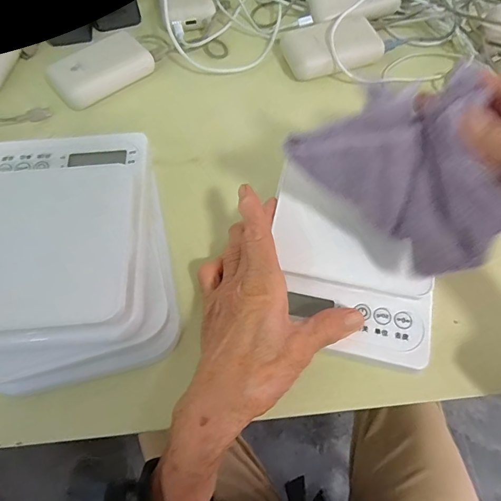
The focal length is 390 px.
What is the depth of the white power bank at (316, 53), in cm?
42.5
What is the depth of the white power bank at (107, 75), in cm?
41.1
